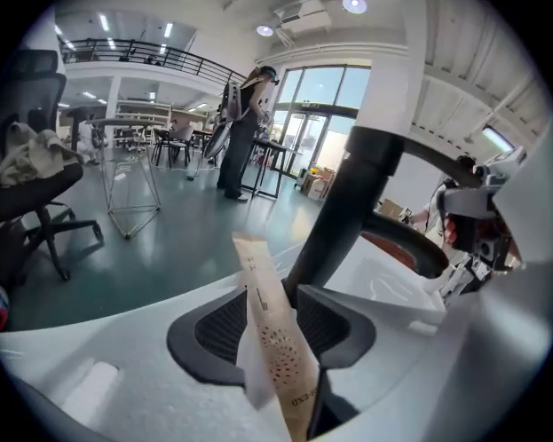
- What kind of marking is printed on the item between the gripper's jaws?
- It has a cluster of dark specks or dots printed on it.
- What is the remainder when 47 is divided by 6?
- It is 5
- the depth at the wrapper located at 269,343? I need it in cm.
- 8.8 centimetres.
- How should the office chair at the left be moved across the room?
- Roll it gently on its wheels, keeping the fabric draped on it from slipping off.
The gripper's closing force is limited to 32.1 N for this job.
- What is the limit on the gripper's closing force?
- The closing force is limited to 32.1 N.
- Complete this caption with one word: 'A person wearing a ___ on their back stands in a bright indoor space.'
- Backpack
